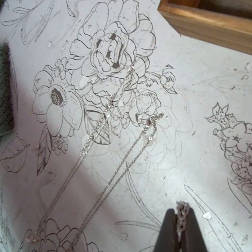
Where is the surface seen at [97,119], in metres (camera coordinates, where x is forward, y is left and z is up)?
(0.208, 0.025, 0.007)

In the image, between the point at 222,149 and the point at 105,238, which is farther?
the point at 105,238

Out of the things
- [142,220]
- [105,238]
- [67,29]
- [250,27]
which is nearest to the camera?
[250,27]

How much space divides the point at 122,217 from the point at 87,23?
0.186 m

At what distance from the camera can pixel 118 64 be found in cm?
19.7

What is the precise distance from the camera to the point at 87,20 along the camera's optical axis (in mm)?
229

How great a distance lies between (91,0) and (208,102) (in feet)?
0.569

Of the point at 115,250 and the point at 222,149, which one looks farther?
the point at 115,250

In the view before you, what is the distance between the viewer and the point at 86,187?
21.0 centimetres

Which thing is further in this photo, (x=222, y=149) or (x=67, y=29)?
(x=67, y=29)

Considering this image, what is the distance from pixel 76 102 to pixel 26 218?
0.132 m

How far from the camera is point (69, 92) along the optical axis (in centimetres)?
23.7

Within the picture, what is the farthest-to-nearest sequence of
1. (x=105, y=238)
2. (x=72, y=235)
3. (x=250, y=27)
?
(x=72, y=235) → (x=105, y=238) → (x=250, y=27)

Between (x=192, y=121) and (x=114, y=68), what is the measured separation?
0.308 ft

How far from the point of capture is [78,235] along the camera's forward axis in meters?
0.212

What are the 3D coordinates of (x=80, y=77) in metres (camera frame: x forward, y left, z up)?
(0.229, 0.046, 0.049)

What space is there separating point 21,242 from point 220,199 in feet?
0.746

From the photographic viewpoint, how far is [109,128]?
198mm

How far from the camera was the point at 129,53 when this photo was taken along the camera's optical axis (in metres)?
0.189

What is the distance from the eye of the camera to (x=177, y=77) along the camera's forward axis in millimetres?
156

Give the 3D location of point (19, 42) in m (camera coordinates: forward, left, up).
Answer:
(0.309, 0.138, 0.108)

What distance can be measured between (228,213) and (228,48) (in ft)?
0.355

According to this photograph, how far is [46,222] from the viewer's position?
0.795 ft
